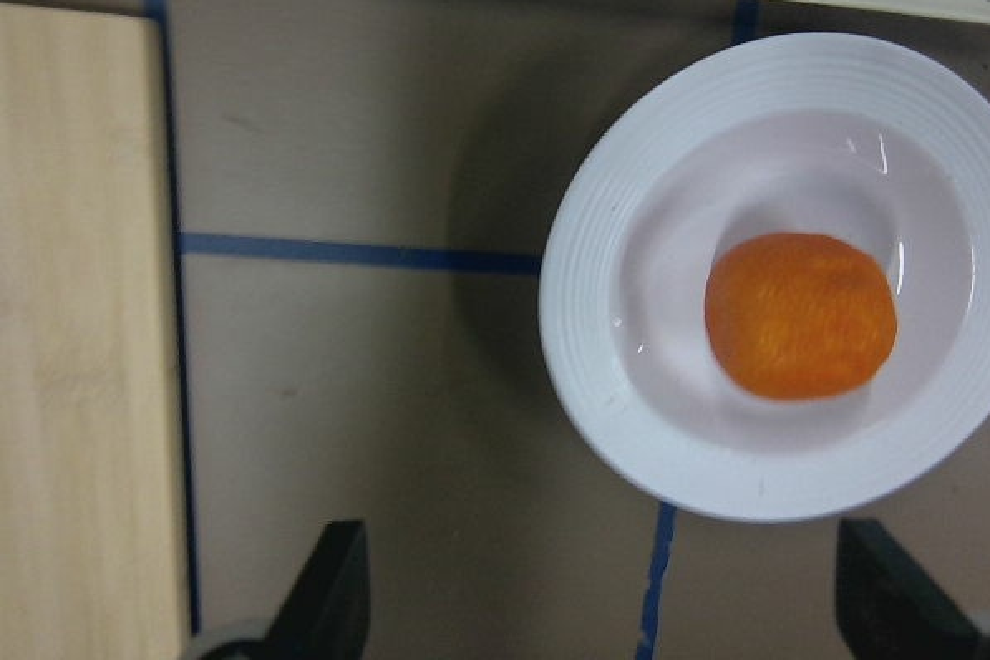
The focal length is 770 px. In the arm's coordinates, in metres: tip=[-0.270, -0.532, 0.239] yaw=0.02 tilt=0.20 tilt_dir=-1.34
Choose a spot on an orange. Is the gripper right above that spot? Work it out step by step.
Orange: at (798, 304)
Spot straight below the gripper: (546, 278)
Offset right in the image ≈ 0.097 m
Offset up in the image ≈ -0.003 m
Image right, in the arm's axes = (cos(yaw), sin(yaw)) = (cos(0.02), sin(0.02)) = (1.000, 0.020)
Image up, in the arm's axes = (-sin(yaw), cos(yaw)) = (-0.020, 1.000)
Move = offset right × image right + offset up × image up = 0.097 × (1.000, 0.020) + (-0.003) × (-0.020, 1.000) = (0.097, -0.001) m
Goal = tip + move = (-0.270, -0.532) + (0.097, -0.001) = (-0.173, -0.533) m
Distance to move = √(0.097² + (-0.001)²) = 0.097 m
Lined up (within 0.02 m)? 0.097 ≥ 0.02, so no
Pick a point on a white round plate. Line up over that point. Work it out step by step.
White round plate: at (849, 138)
Spot straight below the gripper: (546, 278)
Offset right in the image ≈ 0.126 m
Offset up in the image ≈ 0.057 m
Image right, in the arm's axes = (cos(yaw), sin(yaw)) = (cos(0.02), sin(0.02)) = (1.000, 0.020)
Image up, in the arm's axes = (-sin(yaw), cos(yaw)) = (-0.020, 1.000)
Move = offset right × image right + offset up × image up = 0.126 × (1.000, 0.020) + 0.057 × (-0.020, 1.000) = (0.125, 0.060) m
Goal = tip + move = (-0.270, -0.532) + (0.125, 0.060) = (-0.145, -0.472) m
Distance to move = √(0.125² + 0.060²) = 0.139 m
Lined up before the move (within 0.02 m)? 0.139 ≥ 0.02, so no
